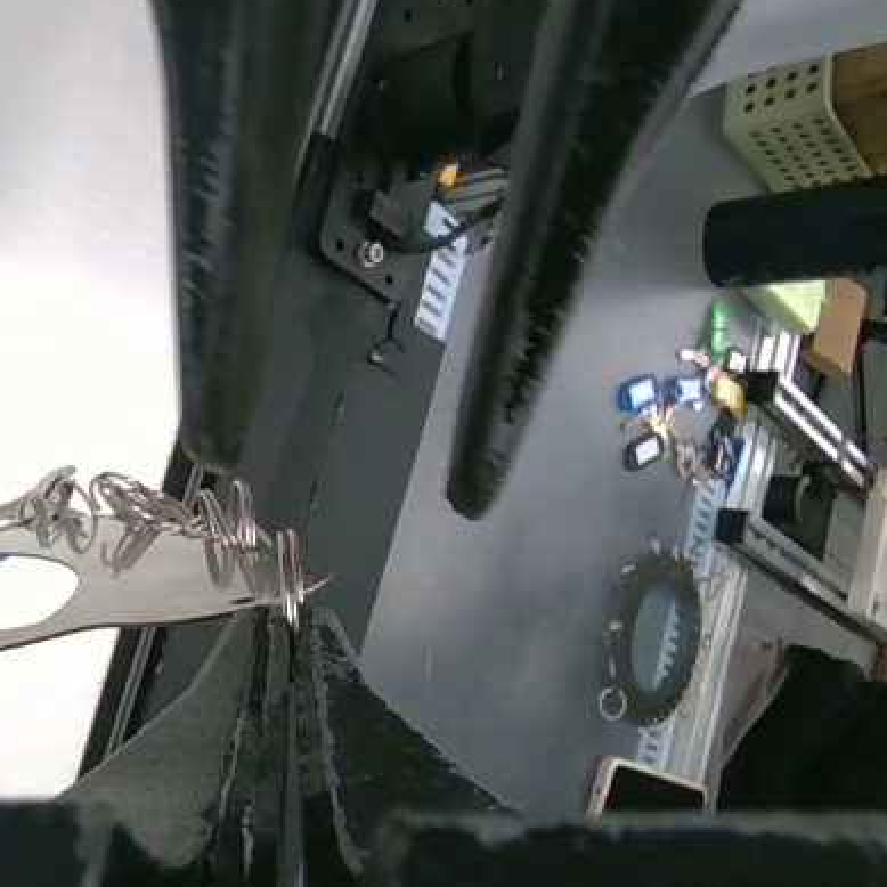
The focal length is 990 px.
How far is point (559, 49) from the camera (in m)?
0.083
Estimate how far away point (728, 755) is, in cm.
93.2
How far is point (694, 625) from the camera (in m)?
0.803
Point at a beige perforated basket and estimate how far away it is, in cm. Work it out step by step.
Pixel: (785, 133)
Endpoints: (735, 148), (836, 118)
Apparent size = √((836 - 735)² + (148 - 118)²) = 105 px
True size ≈ 7.5 cm
Depth = focal length × true size / apparent size = 990 × 7.5 / 105 = 70.7 cm
